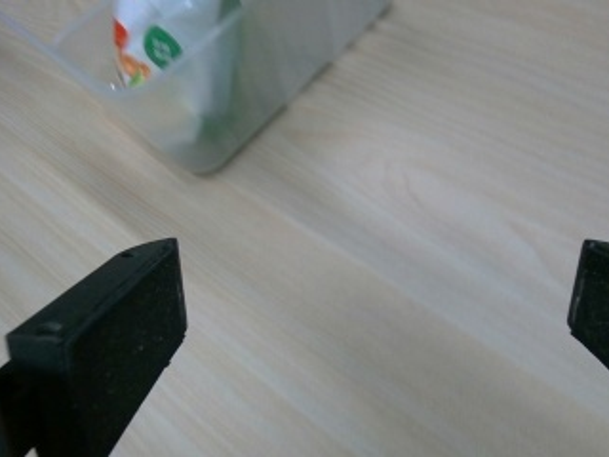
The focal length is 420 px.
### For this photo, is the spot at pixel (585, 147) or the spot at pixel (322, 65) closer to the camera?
spot at pixel (585, 147)

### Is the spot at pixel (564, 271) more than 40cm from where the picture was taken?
No

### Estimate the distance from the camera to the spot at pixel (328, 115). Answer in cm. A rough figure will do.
28

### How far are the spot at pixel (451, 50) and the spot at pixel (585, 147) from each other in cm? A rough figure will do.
11

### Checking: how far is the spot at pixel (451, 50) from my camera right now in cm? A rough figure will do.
29

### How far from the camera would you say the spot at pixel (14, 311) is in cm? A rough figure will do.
27

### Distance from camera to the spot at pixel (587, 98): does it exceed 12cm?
Yes

